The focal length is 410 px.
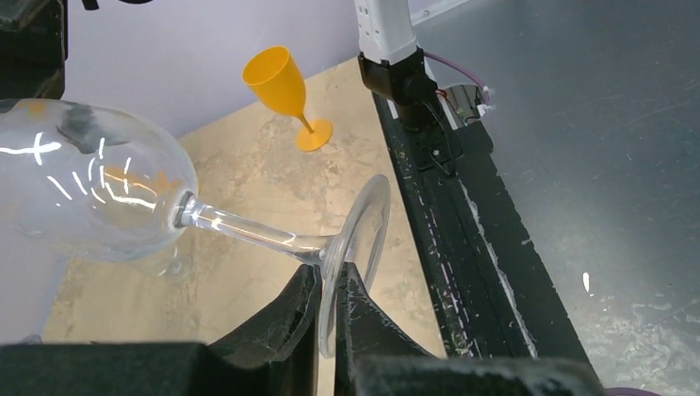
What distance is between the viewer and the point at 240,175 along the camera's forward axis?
29.85 inches

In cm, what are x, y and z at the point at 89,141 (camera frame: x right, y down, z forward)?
(-10.6, -2.3, 16.4)

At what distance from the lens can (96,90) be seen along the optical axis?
2.763ft

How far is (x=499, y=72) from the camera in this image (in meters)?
0.64

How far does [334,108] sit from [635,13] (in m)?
0.49

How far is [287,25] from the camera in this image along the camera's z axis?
31.10 inches

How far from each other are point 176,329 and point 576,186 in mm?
595

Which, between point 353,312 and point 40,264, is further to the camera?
point 40,264

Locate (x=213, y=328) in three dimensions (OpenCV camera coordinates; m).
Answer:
(-0.200, 0.191, 0.588)

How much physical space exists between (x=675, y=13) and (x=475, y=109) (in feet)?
1.00

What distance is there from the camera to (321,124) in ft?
2.43

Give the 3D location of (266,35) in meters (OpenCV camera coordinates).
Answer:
(-0.165, -0.318, 0.797)

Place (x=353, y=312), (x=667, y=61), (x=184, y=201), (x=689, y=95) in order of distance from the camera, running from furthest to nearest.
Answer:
(x=667, y=61), (x=689, y=95), (x=184, y=201), (x=353, y=312)

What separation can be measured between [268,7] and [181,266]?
0.50 m

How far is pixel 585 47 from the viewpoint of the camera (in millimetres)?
601

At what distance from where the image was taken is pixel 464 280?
1.580 feet

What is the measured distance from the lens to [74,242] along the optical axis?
0.16 meters

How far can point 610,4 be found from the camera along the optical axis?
0.63 m

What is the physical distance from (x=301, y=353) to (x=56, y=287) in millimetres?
933

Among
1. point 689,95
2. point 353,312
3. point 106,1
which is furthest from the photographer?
point 106,1

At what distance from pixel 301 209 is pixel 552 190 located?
36.3 cm

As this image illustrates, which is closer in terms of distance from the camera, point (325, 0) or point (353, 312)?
point (353, 312)

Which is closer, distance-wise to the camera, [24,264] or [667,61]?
[667,61]
